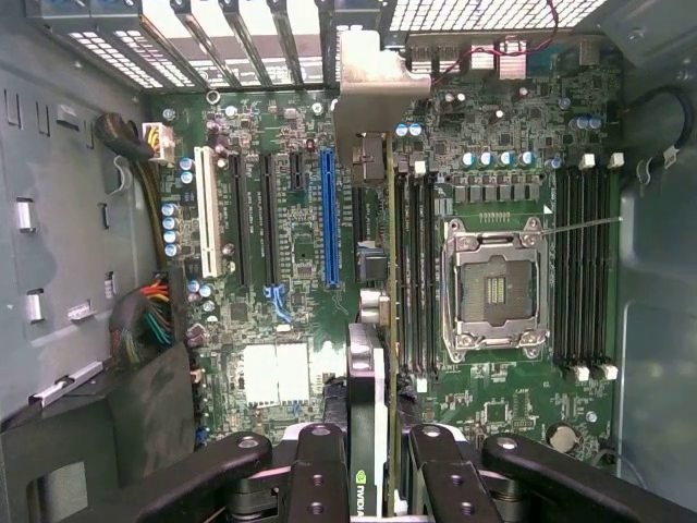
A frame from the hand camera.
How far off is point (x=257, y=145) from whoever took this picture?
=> 11.5 in
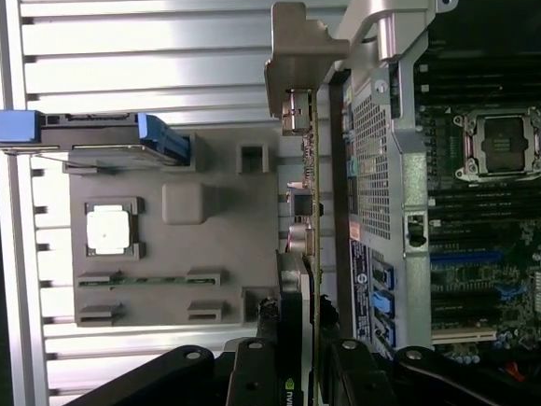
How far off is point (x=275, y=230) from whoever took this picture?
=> 15.5 in
